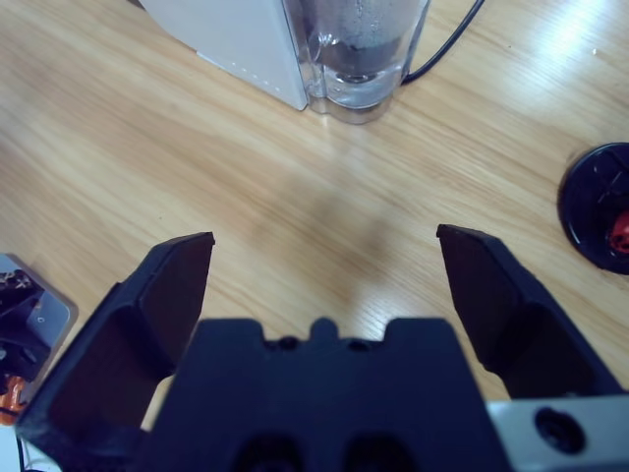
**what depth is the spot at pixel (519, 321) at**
7.4 cm

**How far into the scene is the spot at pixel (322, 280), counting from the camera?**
25.7 cm

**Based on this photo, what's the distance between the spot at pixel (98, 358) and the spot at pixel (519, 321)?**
10.0 cm

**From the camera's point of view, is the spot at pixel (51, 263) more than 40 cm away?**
no

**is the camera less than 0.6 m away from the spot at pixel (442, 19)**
yes

